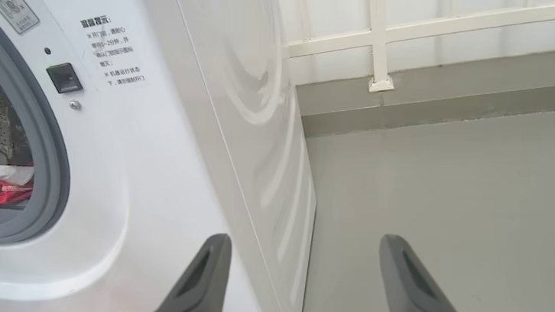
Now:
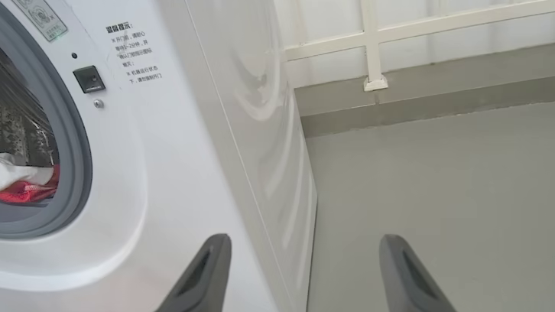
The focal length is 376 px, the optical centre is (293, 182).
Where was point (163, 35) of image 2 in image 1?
[146, 33]
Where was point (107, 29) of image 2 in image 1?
[82, 23]
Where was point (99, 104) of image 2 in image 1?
[76, 105]
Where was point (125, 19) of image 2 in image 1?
[103, 13]
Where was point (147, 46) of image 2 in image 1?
[127, 44]
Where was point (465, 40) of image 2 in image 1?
[475, 43]
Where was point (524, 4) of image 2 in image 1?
[537, 8]
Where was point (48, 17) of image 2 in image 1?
[18, 7]
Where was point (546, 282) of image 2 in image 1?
out of view
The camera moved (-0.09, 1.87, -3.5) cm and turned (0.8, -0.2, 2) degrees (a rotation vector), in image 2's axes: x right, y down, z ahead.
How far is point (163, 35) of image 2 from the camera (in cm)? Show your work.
Match in image 1: (146, 33)
Lens distortion: small
With the camera's turn undone = (146, 33) rotated by (-0.8, 0.2, -2) degrees = (143, 44)
Disparity in x = 143 - 163 = -20 px
Pixels from centre = 143 - 293 = -150 px
Depth = (focal length * move right - pixels from centre * move ahead) / disparity = (376 * (-0.09) - (-150) * (-3.5)) / (-20) = (-33.84 - 525) / (-20) = -558.84 / (-20) = 27.9 cm
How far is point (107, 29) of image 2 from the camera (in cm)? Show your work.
Match in image 1: (82, 23)
Lens distortion: small
With the camera's turn undone = (82, 23) rotated by (-0.8, 0.2, -2) degrees = (80, 37)
Disparity in x = 80 - 107 = -27 px
Pixels from centre = 80 - 293 = -213 px
Depth = (focal length * move right - pixels from centre * move ahead) / disparity = (376 * (-0.09) - (-213) * (-3.5)) / (-27) = (-33.84 - 745.5) / (-27) = -779.34 / (-27) = 28.9 cm
